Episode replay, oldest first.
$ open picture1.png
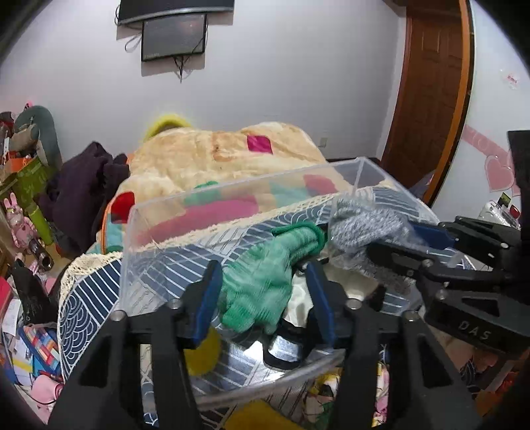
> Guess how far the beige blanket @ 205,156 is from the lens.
It's roughly 571 mm from the lens.
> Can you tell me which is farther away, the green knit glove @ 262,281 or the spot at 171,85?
The spot at 171,85 lies farther out.
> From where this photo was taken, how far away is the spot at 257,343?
I'd estimate 140 mm.
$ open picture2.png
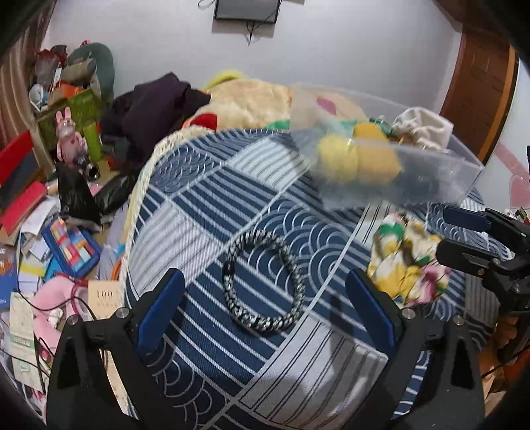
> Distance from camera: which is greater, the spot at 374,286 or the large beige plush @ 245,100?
It's the large beige plush @ 245,100.
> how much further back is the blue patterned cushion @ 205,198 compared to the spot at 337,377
Approximately 88 mm.
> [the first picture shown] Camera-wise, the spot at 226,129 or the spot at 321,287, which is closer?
It looks like the spot at 321,287 is nearer.
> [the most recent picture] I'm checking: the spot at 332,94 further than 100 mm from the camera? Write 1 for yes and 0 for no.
1
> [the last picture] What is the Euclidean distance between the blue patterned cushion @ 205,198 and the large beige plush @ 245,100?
562 mm or so.
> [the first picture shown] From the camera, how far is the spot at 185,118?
Depth: 1194 mm.
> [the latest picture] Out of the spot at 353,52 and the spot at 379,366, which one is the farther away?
The spot at 353,52 is further.
